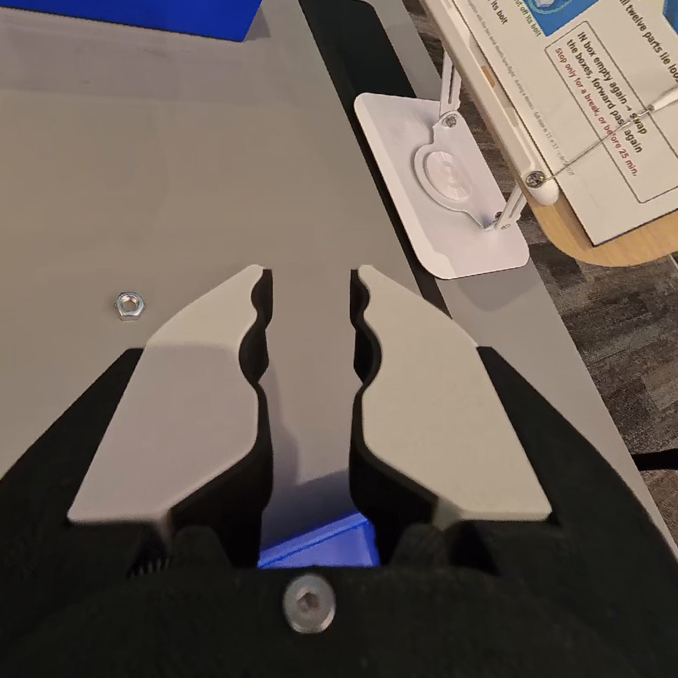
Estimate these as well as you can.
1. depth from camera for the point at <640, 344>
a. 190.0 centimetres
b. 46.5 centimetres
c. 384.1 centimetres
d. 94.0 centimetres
a
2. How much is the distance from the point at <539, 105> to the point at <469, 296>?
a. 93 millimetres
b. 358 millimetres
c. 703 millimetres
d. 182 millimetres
d
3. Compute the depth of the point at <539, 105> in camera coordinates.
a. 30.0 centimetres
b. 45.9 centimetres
a
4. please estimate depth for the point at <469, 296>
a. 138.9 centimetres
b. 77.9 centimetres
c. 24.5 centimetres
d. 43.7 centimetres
d
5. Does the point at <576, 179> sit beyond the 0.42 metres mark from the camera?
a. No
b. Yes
a
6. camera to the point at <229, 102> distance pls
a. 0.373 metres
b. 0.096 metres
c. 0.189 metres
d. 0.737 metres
a
